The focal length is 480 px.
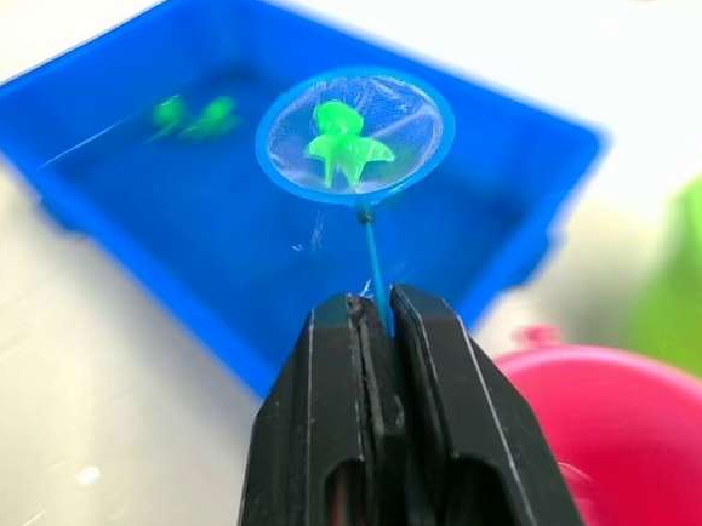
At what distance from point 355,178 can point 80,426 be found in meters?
0.192

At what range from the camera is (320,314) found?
0.248 feet

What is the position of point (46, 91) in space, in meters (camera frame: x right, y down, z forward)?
(-0.184, -0.103, 0.282)

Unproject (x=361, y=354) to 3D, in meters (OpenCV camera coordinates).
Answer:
(0.002, 0.013, 0.070)

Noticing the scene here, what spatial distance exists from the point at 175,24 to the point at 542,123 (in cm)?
25.1

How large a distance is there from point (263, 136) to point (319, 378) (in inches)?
5.52

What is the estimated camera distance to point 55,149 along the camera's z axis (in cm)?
30.0

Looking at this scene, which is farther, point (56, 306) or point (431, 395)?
point (56, 306)

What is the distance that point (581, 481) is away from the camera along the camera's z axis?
6.82 inches

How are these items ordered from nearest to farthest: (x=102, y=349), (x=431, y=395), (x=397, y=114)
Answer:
(x=431, y=395) → (x=397, y=114) → (x=102, y=349)

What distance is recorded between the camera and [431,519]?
0.194ft

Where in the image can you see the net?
[355, 130]

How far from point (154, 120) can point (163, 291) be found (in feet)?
0.616

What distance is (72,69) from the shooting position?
28.7cm

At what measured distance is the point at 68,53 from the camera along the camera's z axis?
28.6 centimetres

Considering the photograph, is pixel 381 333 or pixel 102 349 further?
pixel 102 349

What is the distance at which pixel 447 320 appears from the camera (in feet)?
0.236

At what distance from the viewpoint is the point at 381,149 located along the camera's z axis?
177mm
